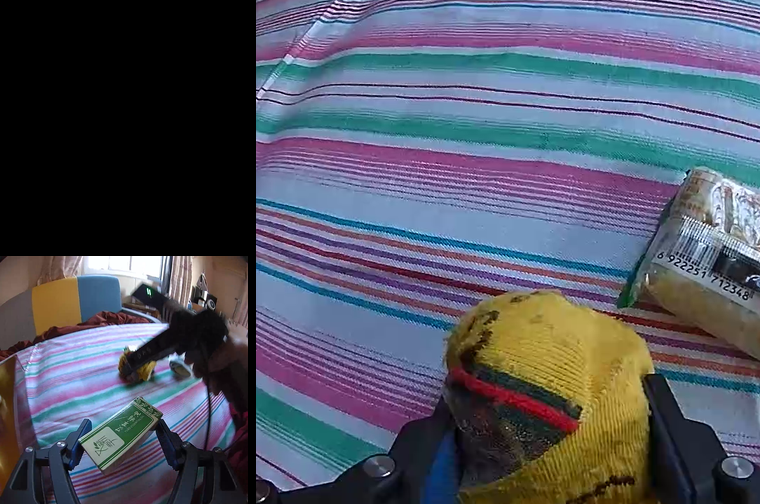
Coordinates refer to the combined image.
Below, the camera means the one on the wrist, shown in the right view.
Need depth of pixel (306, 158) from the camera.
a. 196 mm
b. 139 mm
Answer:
a. 196 mm
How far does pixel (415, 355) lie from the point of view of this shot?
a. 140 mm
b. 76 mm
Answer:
a. 140 mm
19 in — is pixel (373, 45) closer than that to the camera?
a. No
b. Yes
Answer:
b. Yes
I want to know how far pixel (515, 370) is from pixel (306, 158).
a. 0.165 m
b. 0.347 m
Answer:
a. 0.165 m
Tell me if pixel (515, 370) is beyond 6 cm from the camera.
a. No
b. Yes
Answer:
b. Yes
